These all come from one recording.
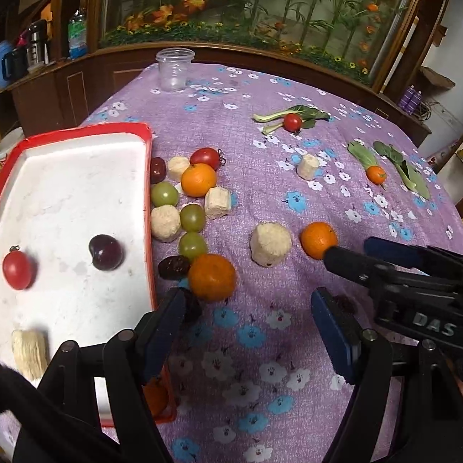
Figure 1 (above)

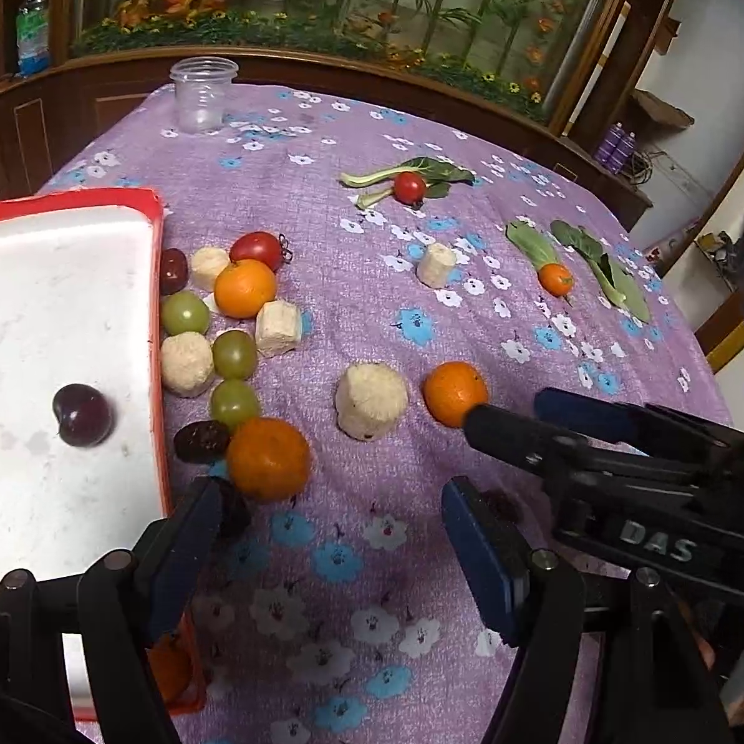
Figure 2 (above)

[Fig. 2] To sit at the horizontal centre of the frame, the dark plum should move right.
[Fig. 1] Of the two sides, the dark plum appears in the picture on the left.
